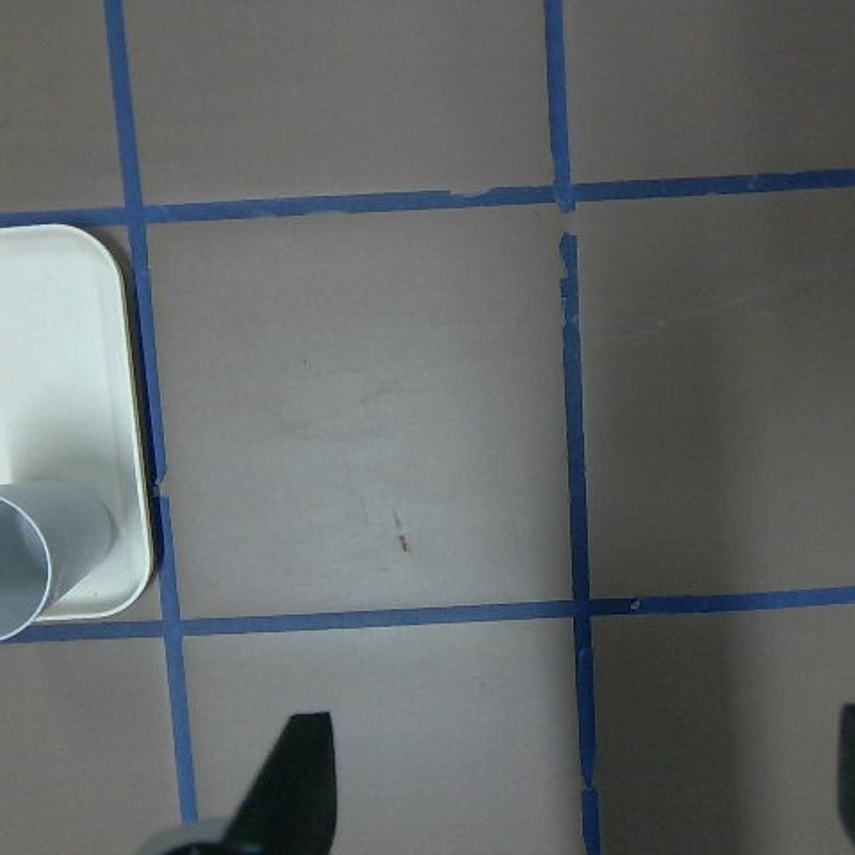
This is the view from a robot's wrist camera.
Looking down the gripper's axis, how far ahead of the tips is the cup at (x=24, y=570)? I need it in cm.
29.5cm along the approach axis.
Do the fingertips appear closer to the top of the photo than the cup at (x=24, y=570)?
No.
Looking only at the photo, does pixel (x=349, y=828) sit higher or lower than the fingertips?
In the photo, pixel (x=349, y=828) appears lower than the fingertips.
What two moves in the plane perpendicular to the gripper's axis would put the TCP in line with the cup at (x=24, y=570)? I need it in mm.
Move 292mm left and 55mm down.
